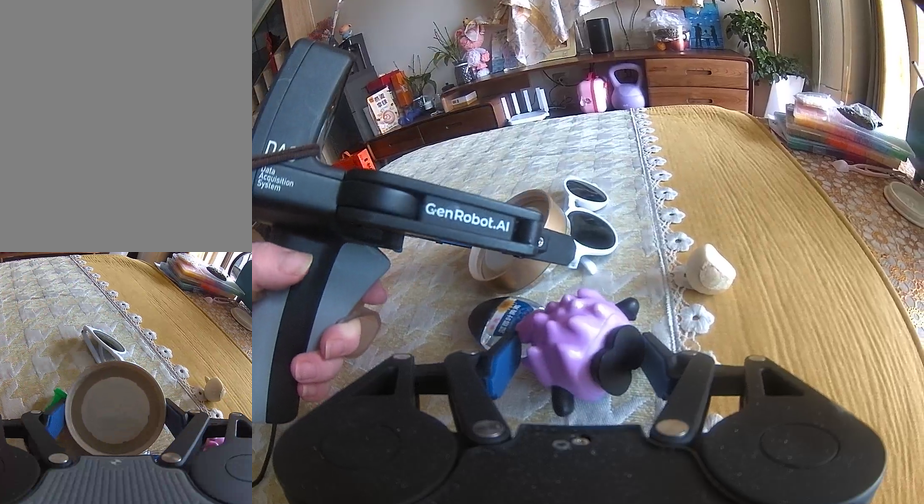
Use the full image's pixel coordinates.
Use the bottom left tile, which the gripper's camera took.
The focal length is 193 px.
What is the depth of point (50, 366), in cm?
19.3
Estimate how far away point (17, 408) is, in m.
0.154
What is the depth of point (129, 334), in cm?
25.5
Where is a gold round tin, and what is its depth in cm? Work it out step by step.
Pixel: (116, 409)
Edge pixels: (65, 408), (166, 408)
Size in the image = 166 - 65 = 101 px
Real size ~ 7.1 cm
Depth = focal length * real size / size in the image = 193 * 7.1 / 101 = 13.6 cm
